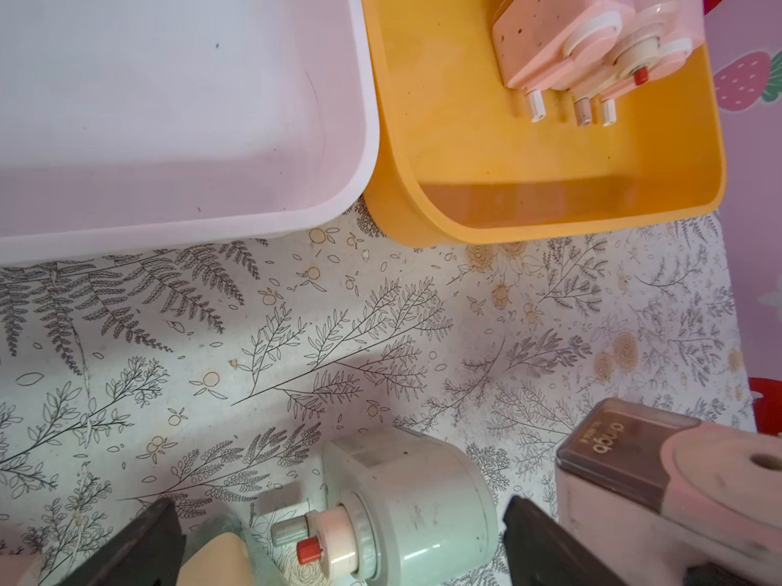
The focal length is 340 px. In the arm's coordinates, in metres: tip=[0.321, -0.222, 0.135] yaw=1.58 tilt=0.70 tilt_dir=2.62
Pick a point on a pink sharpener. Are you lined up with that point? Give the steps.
Pink sharpener: pixel (743, 486)
Spot straight below the gripper: (271, 426)
Offset right in the picture: about 0.141 m
Offset up in the picture: about -0.005 m
Picture right, in the arm's axes = (cos(yaw), sin(yaw)) = (cos(1.58), sin(1.58)) = (-0.009, 1.000)
Picture up, in the arm's axes = (-sin(yaw), cos(yaw)) = (-1.000, -0.009)
Move = offset right * picture right + offset up * picture up = 0.141 * (-0.009, 1.000) + (-0.005) * (-1.000, -0.009) = (0.004, 0.141) m
New position = tip + move = (0.321, -0.222) + (0.004, 0.141) = (0.325, -0.081) m
Distance to move = sqrt(0.004^2 + 0.141^2) = 0.141 m
Lined up (within 0.02 m)? 0.141 >= 0.02, so no
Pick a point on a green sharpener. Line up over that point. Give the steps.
Green sharpener: pixel (404, 507)
Spot straight below the gripper: (271, 426)
Offset right in the picture: about 0.042 m
Offset up in the picture: about -0.020 m
Picture right, in the arm's axes = (cos(yaw), sin(yaw)) = (cos(1.58), sin(1.58)) = (-0.009, 1.000)
Picture up, in the arm's axes = (-sin(yaw), cos(yaw)) = (-1.000, -0.009)
Move = offset right * picture right + offset up * picture up = 0.042 * (-0.009, 1.000) + (-0.020) * (-1.000, -0.009) = (0.020, 0.042) m
New position = tip + move = (0.321, -0.222) + (0.020, 0.042) = (0.341, -0.180) m
Distance to move = sqrt(0.020^2 + 0.042^2) = 0.047 m
Lined up already (within 0.02 m)? 0.047 >= 0.02, so no
